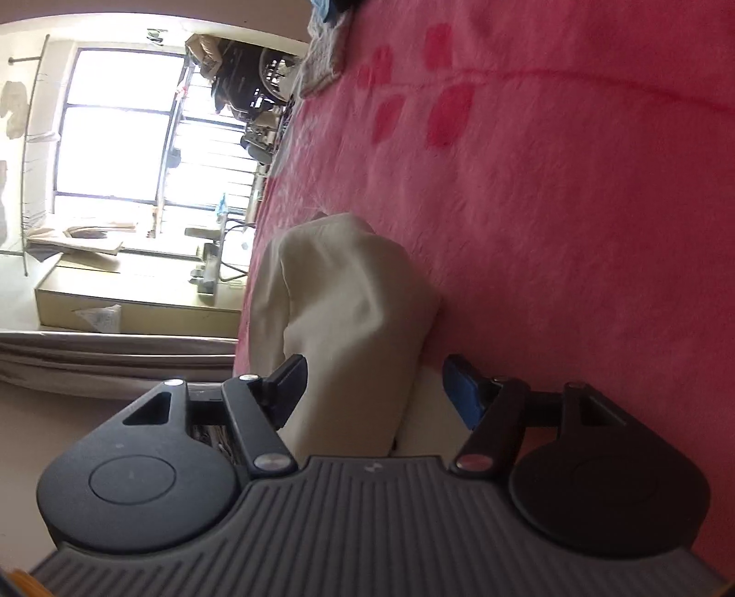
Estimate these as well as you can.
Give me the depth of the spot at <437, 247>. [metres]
0.19m
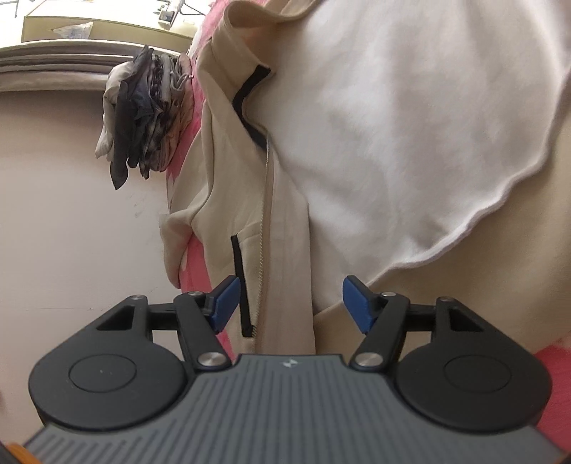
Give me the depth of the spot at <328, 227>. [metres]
0.22m
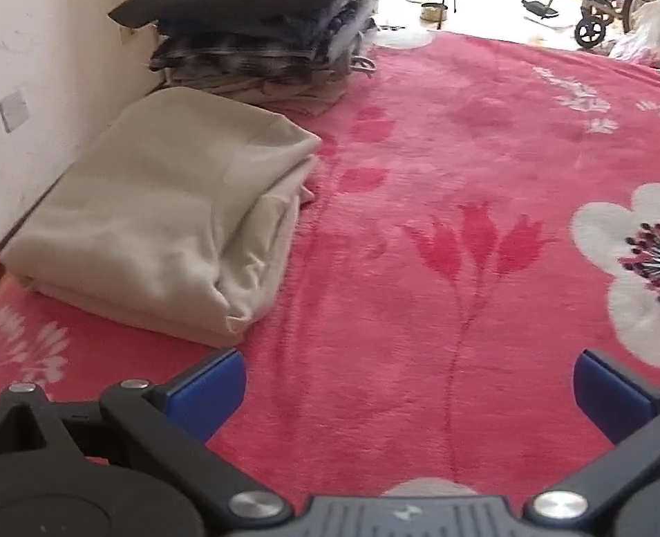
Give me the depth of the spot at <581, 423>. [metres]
0.32m
